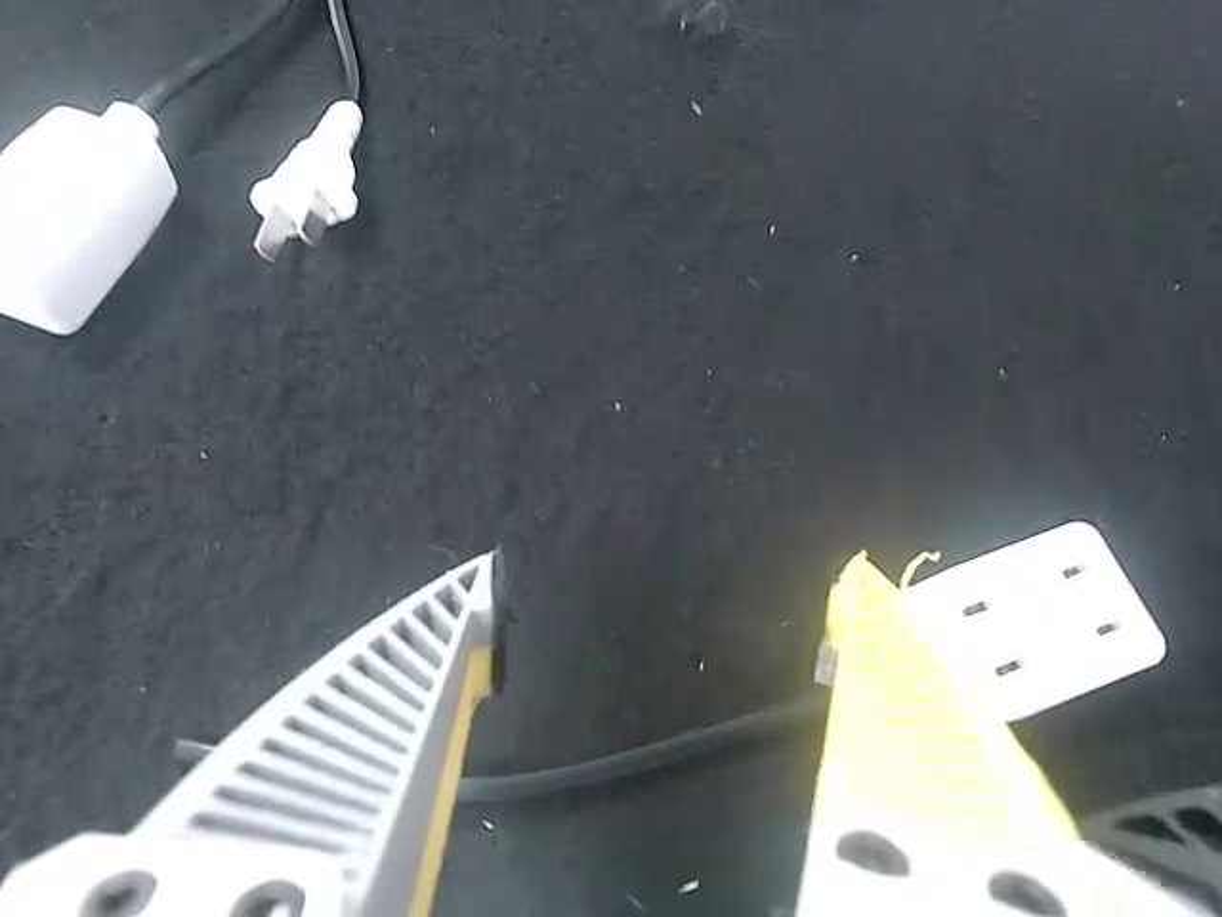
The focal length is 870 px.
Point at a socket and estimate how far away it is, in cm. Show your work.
Position in the image: (1033, 621)
Endpoints: (1008, 548), (1070, 700)
Apparent span = √((1070 - 1008)² + (700 - 548)²) = 164 px
Actual span ≈ 3.0 cm
Distance = focal length · actual span / apparent span = 870 · 3.0 / 164 = 15.9 cm
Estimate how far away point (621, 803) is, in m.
0.17
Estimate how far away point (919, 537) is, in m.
0.19
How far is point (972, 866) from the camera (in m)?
0.07
